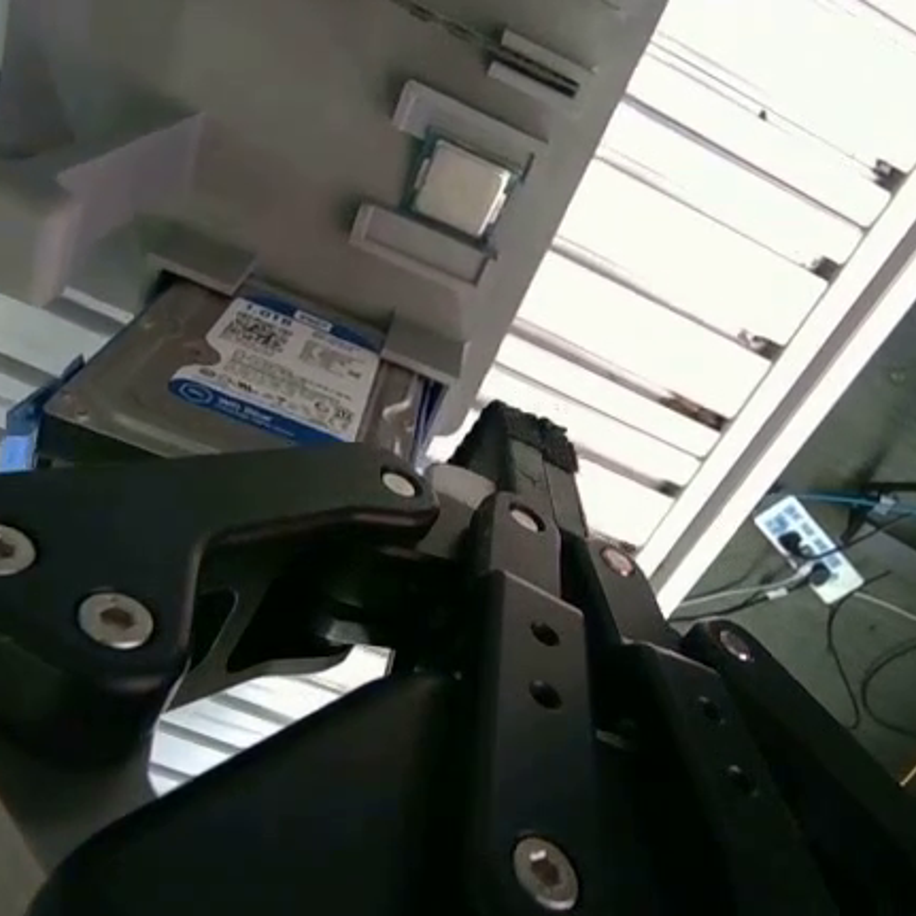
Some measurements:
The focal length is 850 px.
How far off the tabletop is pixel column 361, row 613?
26.6 centimetres
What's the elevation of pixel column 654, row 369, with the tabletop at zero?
0.0 centimetres
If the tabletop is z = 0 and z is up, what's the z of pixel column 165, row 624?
29.4 centimetres
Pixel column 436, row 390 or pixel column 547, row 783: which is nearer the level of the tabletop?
pixel column 436, row 390
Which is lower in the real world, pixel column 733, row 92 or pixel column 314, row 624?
pixel column 733, row 92
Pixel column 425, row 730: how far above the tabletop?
29.2 centimetres
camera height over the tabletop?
35.0 centimetres
